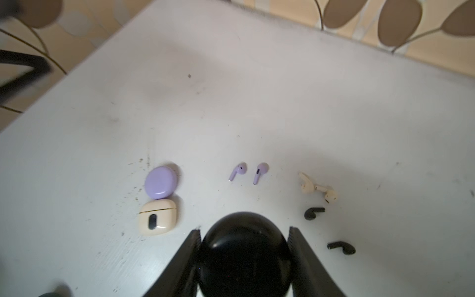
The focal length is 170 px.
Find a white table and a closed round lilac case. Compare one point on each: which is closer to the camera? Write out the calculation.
White table: pixel (231, 103), depth ≈ 33.1 cm
Closed round lilac case: pixel (161, 182), depth ≈ 25.9 cm
Comparison: 25.9 < 33.1
Closer: closed round lilac case
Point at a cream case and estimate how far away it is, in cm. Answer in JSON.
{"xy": [157, 217], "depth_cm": 23.7}
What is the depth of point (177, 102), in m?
0.341
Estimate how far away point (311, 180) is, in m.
0.263
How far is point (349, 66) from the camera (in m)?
0.347
